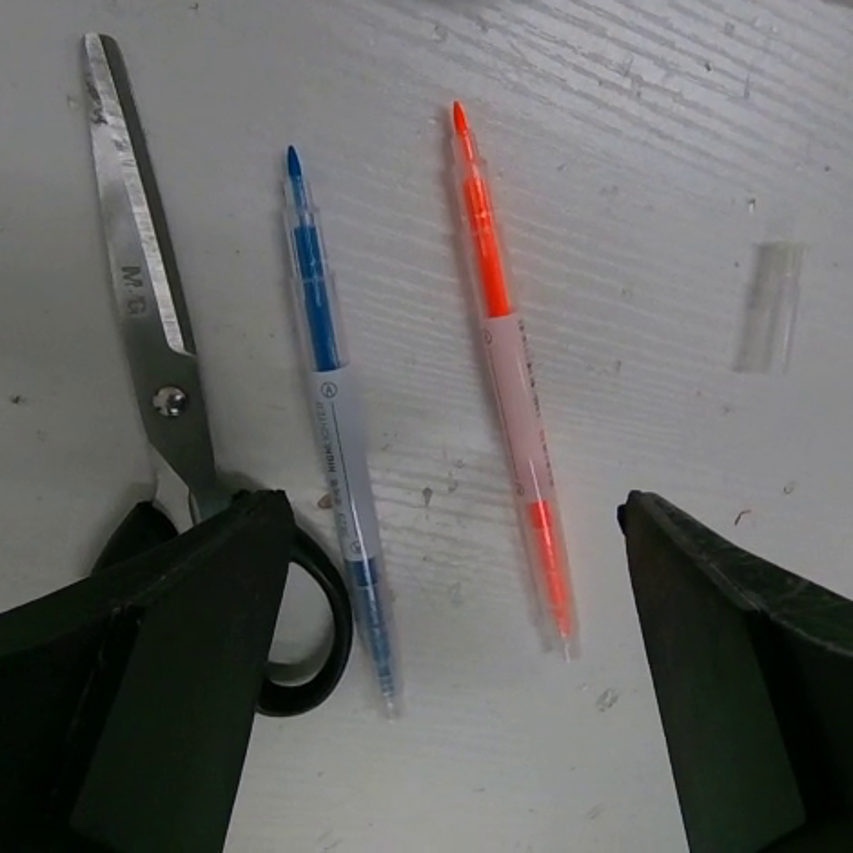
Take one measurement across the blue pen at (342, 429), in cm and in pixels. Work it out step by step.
Actual size ≈ 1.0 cm
Endpoints: (316, 434), (361, 426)
Apparent size = sqrt((361 - 316)^2 + (434 - 426)^2) = 46 px
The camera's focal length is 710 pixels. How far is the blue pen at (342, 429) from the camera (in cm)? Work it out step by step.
Depth = focal length * actual size / apparent size = 710 * 1.0 / 46 = 15.4 cm
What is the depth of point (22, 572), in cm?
16.4
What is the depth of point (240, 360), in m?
0.159
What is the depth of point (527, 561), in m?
0.193
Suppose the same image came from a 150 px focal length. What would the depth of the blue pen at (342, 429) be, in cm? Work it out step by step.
Depth = focal length * actual size / apparent size = 150 * 1.0 / 46 = 3.3 cm
